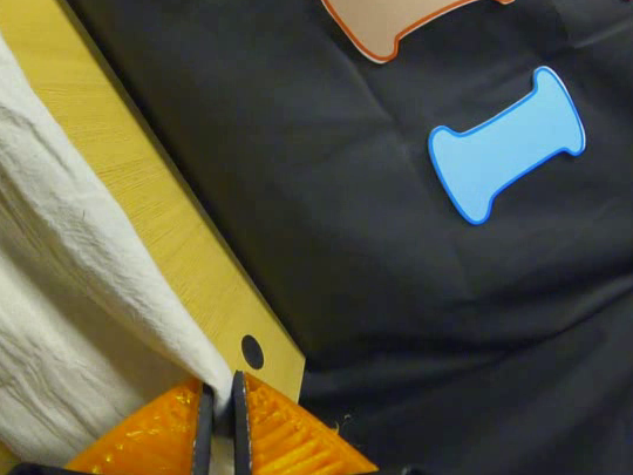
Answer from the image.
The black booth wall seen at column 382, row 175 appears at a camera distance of 52.3 cm.
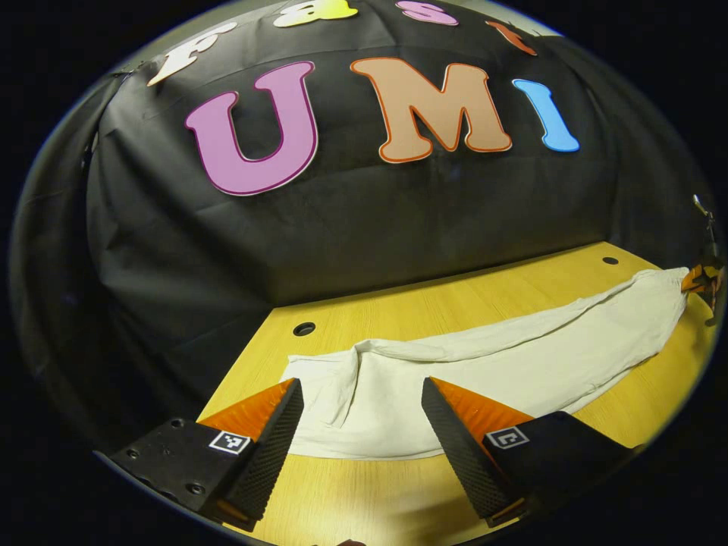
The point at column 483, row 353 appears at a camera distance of 29.5 cm.
